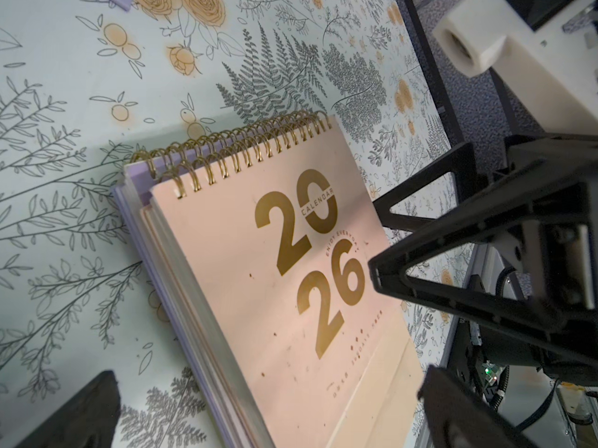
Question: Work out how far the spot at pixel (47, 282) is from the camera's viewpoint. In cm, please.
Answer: 11.3

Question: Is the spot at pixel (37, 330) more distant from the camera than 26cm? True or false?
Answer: False.

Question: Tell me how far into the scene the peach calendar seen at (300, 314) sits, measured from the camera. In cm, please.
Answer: 15.6

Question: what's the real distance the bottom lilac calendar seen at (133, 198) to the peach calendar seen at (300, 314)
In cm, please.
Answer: 9.2

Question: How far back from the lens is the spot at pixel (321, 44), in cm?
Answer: 32.0

